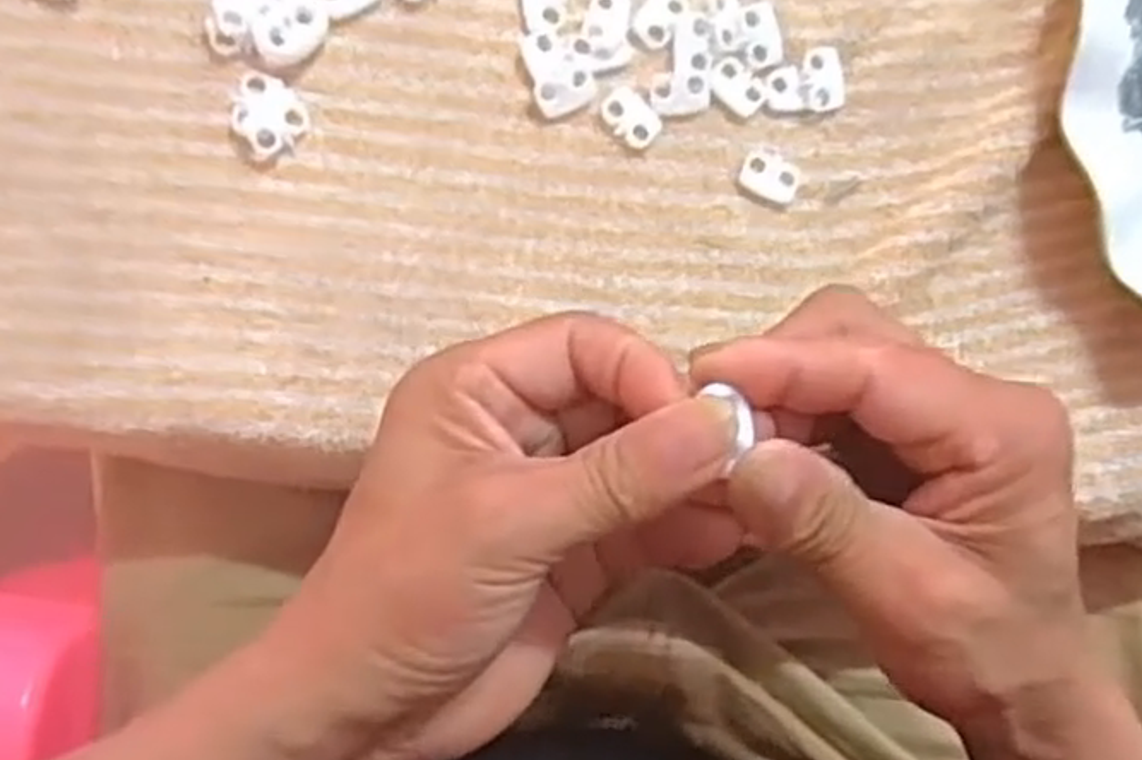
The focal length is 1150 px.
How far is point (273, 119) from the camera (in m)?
0.327
